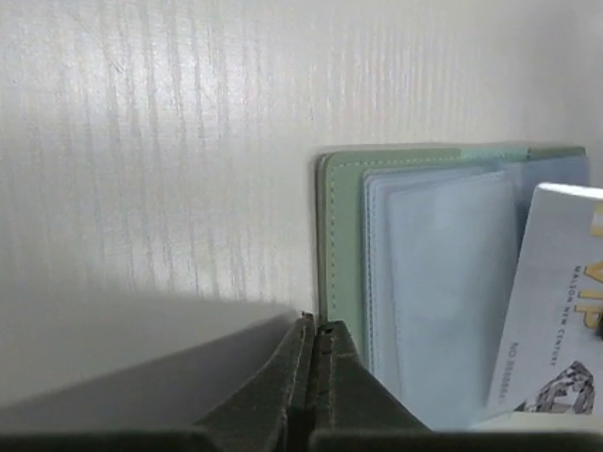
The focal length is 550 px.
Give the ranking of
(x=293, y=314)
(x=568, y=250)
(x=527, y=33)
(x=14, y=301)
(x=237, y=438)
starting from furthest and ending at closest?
(x=527, y=33), (x=568, y=250), (x=293, y=314), (x=14, y=301), (x=237, y=438)

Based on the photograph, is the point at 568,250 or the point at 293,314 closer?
the point at 293,314

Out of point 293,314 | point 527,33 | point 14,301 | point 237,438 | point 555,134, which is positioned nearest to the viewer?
point 237,438

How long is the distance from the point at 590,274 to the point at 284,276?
0.115 meters

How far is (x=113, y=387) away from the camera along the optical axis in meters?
0.118

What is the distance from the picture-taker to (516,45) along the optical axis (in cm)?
20.9

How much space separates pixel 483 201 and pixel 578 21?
0.116 metres

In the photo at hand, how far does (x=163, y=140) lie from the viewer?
0.122 meters

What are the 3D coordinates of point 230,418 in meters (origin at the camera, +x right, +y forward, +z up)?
(-0.010, 0.080, -0.028)

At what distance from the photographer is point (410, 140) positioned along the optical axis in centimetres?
17.3

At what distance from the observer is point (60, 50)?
108 mm

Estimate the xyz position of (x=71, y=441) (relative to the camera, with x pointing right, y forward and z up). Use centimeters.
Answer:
(-1.4, 3.4, -1.3)

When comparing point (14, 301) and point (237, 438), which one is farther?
point (14, 301)

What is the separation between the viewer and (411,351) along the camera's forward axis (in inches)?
6.63

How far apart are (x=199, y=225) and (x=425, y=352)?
0.286 ft

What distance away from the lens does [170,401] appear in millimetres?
126

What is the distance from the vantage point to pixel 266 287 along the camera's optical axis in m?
0.142

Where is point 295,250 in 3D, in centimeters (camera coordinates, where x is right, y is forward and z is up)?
(-0.1, 14.7, -0.7)

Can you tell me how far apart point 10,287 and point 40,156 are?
0.025 meters

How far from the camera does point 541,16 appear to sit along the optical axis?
220mm

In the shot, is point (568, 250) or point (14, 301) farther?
point (568, 250)
